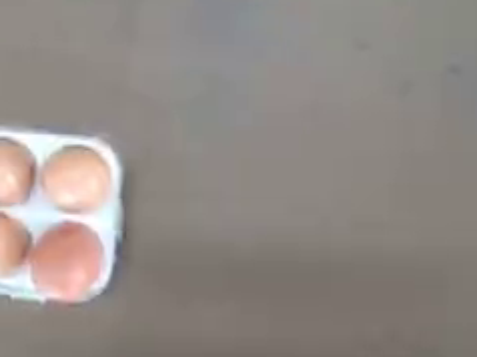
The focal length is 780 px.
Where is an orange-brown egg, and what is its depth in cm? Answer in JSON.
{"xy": [77, 173], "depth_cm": 46.5}
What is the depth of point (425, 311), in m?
0.512
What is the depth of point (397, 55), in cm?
49.4
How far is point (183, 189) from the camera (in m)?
0.508
